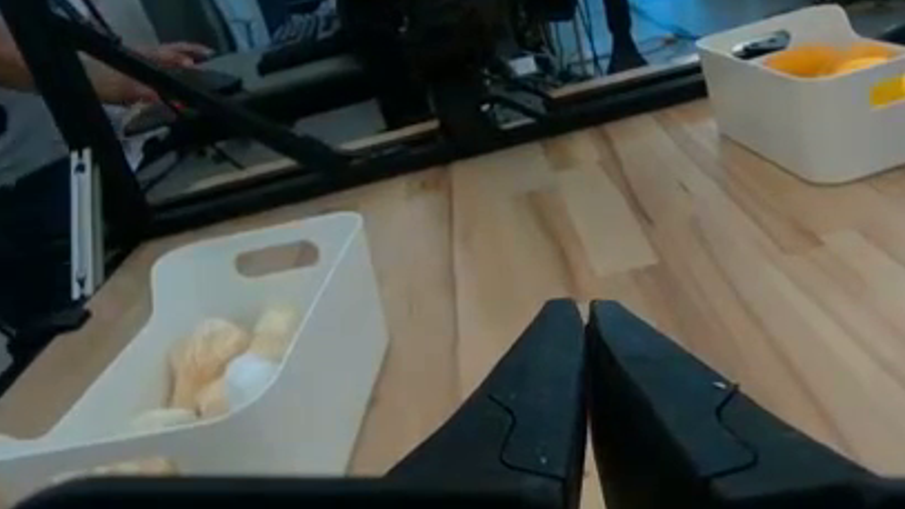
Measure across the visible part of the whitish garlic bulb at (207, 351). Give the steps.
True size ≈ 4.8 cm
Endpoints: (174, 391), (231, 323)
Size in the image = √((231 − 174)² + (391 − 323)²) = 89 px
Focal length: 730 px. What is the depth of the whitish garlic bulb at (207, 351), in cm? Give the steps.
Distance from the camera = focal length × true size ÷ size in the image = 730 × 4.8 ÷ 89 = 39.4 cm
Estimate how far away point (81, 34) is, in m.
0.66
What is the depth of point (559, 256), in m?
0.50
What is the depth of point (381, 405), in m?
0.39
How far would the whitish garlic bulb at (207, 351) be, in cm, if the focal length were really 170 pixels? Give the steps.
Distance from the camera = focal length × true size ÷ size in the image = 170 × 4.8 ÷ 89 = 9.2 cm
